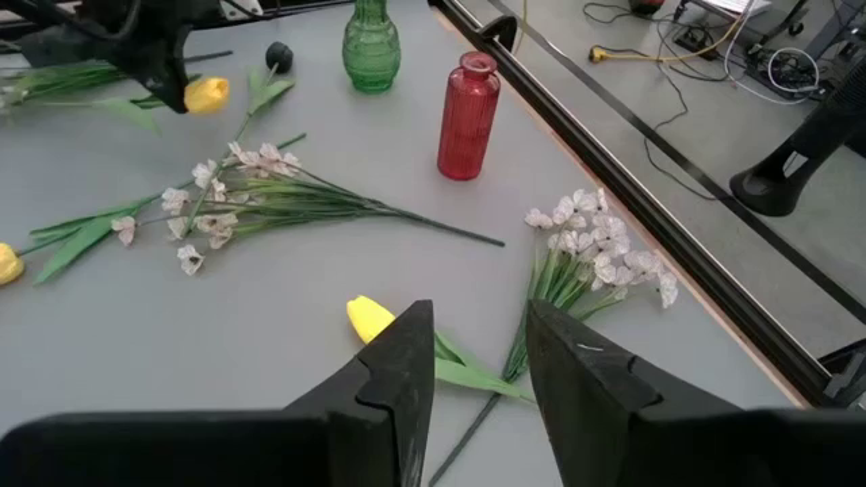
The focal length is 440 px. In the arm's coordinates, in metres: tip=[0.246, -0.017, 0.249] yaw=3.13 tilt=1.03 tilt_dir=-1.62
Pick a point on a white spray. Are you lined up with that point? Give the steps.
White spray: pixel (244, 196)
Going straight down, the gripper lands: below the picture
Offset right in the picture ≈ -0.190 m
Offset up in the picture ≈ 0.254 m
Picture right, in the arm's axes = (cos(yaw), sin(yaw)) = (cos(3.13), sin(3.13)) = (-1.000, 0.012)
Picture up, in the arm's axes = (-sin(yaw), cos(yaw)) = (-0.012, -1.000)
Move = offset right × picture right + offset up × picture up = -0.190 × (-1.000, 0.012) + 0.254 × (-0.012, -1.000) = (0.187, -0.256) m
Target = tip + move = (0.246, -0.017) + (0.187, -0.256) = (0.433, -0.273) m
Distance to move = √(0.187² + (-0.256)²) = 0.317 m
Lined up (within 0.02 m)? 0.317 ≥ 0.02, so no
